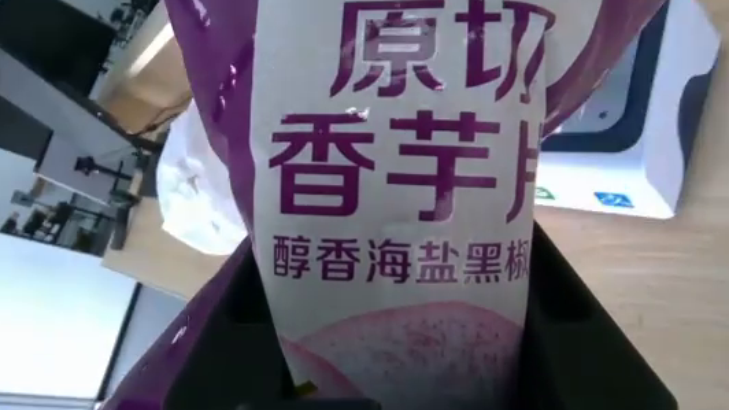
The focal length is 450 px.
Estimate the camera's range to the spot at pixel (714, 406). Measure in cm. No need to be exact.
20
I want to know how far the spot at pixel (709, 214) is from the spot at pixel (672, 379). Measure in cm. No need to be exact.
9
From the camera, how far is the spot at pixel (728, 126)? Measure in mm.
239
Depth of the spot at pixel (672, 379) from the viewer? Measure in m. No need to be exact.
0.22
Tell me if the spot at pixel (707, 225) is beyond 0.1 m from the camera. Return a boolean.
true
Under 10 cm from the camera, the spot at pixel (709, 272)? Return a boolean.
false
